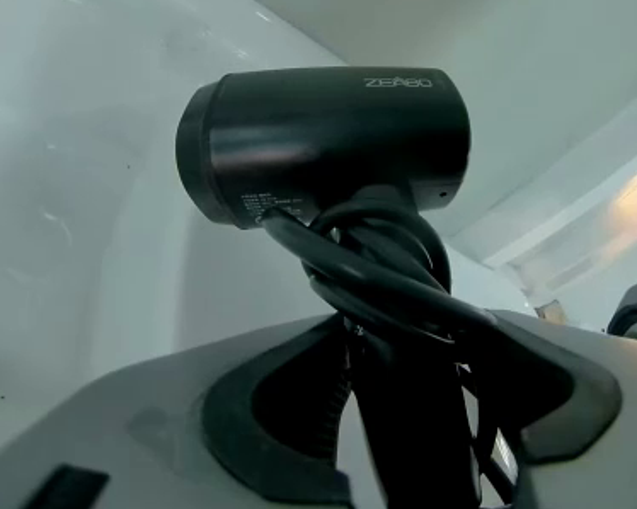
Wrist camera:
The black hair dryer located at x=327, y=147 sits 9.9 centimetres from the camera.
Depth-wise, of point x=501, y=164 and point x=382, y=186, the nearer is point x=382, y=186.
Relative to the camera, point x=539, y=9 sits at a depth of 22.7 centimetres.
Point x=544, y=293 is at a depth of 143.4 centimetres.
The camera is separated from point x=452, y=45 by 33.8 centimetres.
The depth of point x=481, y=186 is 72.4 centimetres.
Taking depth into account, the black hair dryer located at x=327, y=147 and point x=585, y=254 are 203.7 centimetres apart.
